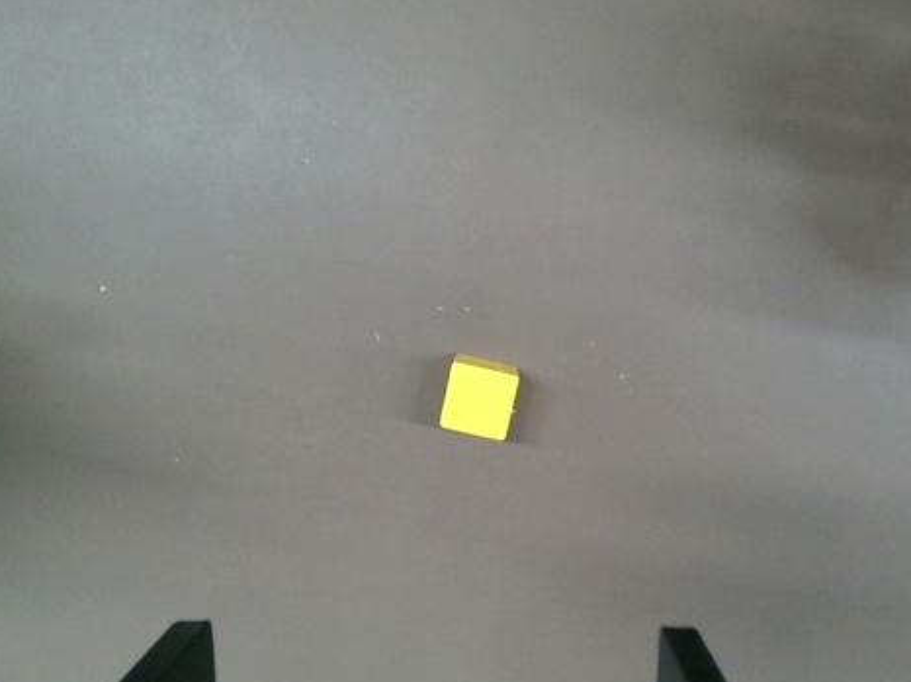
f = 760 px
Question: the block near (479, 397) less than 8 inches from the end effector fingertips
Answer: no

